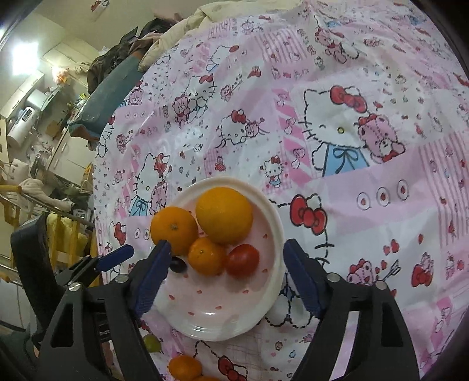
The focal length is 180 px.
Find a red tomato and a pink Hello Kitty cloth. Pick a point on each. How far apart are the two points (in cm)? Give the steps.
Red tomato: pixel (243, 258), depth: about 16.9 cm
Pink Hello Kitty cloth: pixel (339, 111), depth: about 17.0 cm
Gap in the image plane: about 20.1 cm
Depth gap = 17.0 - 16.9 = 0.1 cm
Distance = sqrt(gap in the image plane^2 + depth gap^2) = sqrt(20.1^2 + 0.1^2) = 20.1 cm
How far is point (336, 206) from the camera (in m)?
0.146
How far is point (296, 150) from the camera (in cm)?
19.4
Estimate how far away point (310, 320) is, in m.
0.122
